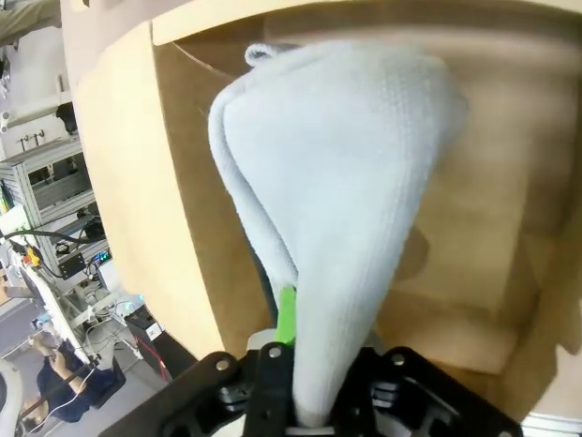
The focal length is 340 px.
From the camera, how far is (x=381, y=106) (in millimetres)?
70

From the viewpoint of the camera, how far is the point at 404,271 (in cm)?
21.1

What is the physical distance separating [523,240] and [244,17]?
0.18 metres

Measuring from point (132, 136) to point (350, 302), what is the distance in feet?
0.54

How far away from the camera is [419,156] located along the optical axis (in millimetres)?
71

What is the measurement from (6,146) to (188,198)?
3157mm

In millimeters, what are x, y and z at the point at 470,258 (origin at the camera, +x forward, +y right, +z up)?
(182, 107, -23)

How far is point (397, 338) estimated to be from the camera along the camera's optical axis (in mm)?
235

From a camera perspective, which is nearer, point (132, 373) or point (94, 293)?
point (94, 293)

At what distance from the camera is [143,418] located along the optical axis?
0.263 feet

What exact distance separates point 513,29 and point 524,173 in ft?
0.24

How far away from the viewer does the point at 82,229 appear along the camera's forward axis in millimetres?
1789

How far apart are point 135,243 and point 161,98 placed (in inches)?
5.77

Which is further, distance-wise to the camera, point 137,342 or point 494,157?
point 137,342

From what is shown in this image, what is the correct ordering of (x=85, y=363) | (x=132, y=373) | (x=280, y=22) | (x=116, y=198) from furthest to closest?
(x=132, y=373)
(x=85, y=363)
(x=116, y=198)
(x=280, y=22)

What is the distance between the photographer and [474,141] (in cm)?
15.5

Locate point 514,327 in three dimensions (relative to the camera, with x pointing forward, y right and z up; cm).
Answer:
(17.9, 14.7, -7.1)

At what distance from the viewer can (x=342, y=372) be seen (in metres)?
0.09

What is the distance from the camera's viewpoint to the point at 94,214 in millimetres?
1911

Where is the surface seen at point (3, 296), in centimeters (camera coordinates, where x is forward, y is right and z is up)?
(198.3, -235.2, -62.2)

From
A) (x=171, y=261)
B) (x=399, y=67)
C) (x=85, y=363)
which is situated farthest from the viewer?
(x=85, y=363)

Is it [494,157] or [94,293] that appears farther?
[94,293]

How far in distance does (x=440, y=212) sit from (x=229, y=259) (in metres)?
0.13
